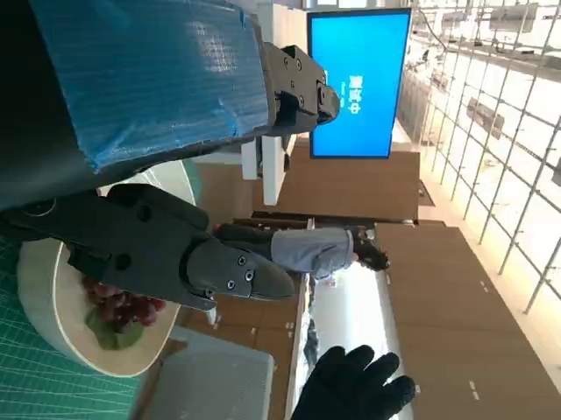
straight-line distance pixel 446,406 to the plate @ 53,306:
2.3m.
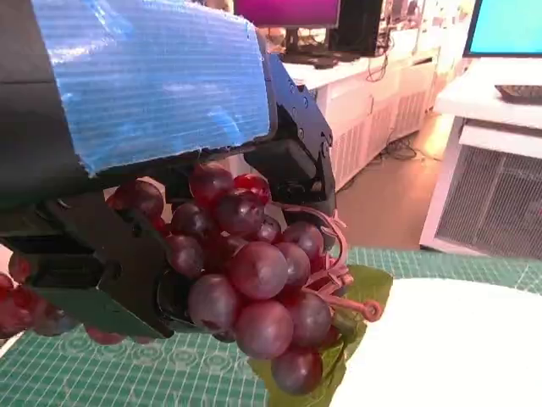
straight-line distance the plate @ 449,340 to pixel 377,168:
2.1m.
